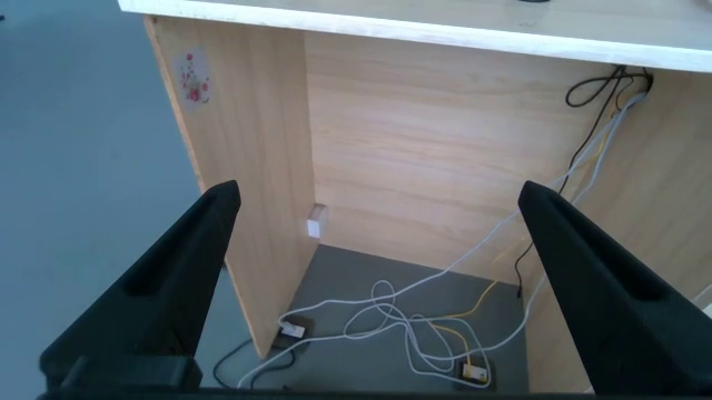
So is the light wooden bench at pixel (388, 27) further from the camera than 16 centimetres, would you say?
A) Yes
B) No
A
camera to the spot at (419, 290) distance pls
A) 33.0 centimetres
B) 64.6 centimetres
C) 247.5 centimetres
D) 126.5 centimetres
D
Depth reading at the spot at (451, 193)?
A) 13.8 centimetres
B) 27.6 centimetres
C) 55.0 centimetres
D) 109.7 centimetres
D
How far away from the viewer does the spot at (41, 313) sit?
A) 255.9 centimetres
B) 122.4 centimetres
B
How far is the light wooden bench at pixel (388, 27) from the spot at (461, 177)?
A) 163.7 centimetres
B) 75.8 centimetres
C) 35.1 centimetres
B
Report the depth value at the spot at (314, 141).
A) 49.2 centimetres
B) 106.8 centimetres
B
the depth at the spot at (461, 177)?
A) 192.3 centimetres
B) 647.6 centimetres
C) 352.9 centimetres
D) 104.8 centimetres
D
